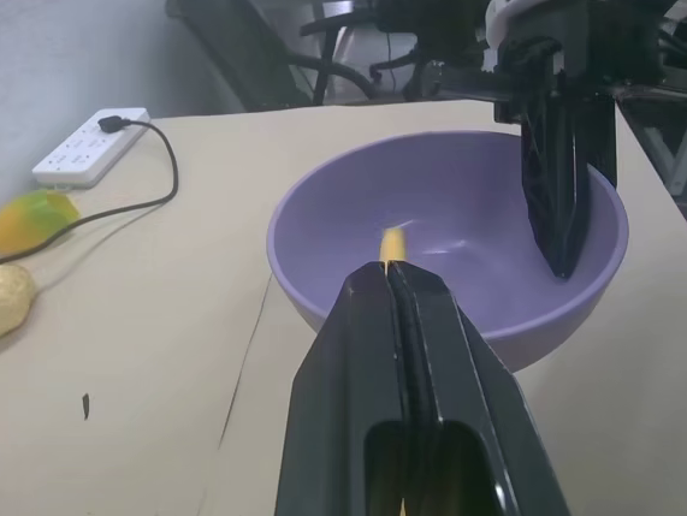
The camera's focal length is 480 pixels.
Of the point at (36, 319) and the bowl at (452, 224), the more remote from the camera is the point at (36, 319).
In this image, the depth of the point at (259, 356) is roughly 0.382m.
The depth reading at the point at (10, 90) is 0.589m.
